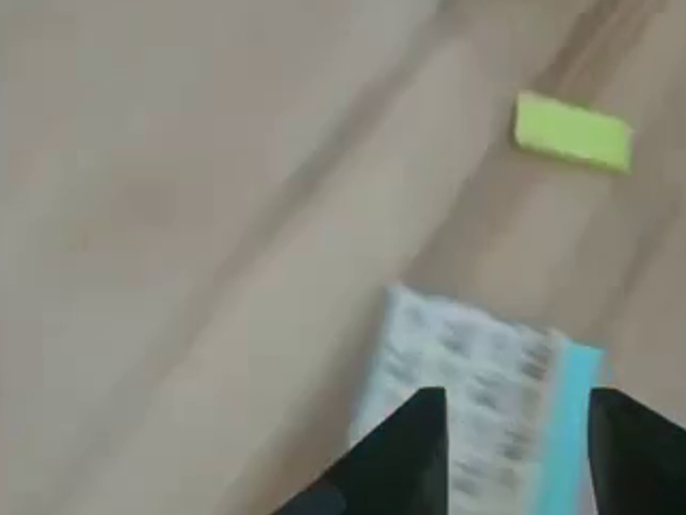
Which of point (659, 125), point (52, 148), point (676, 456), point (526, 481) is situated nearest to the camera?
point (676, 456)

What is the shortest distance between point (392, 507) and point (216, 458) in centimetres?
16.5

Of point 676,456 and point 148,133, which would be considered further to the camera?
point 148,133

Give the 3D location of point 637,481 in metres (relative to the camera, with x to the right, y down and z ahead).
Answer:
(0.035, 0.027, 0.078)

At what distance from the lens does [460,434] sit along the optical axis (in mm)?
220

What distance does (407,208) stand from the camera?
0.247 m

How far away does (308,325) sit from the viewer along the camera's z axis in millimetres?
233

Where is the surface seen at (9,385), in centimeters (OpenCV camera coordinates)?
(-9.7, 3.8, 22.0)

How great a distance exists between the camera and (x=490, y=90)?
0.261m

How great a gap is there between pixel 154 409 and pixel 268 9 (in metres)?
0.142

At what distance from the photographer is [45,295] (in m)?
0.227

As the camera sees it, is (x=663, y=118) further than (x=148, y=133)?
Yes

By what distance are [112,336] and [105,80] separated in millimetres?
84

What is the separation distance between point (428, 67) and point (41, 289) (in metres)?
0.150

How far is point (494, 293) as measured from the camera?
0.243m

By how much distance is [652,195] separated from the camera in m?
0.259

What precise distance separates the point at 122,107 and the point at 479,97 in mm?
124

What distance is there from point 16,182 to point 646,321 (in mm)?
219

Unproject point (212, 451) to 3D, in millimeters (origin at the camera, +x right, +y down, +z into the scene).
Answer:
(-40, 61, 221)

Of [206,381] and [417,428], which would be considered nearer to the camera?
[417,428]

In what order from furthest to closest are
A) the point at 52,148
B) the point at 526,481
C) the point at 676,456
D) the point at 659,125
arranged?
1. the point at 659,125
2. the point at 52,148
3. the point at 526,481
4. the point at 676,456

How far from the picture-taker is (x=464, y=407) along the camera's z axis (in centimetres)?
22.2

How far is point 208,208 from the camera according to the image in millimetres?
239
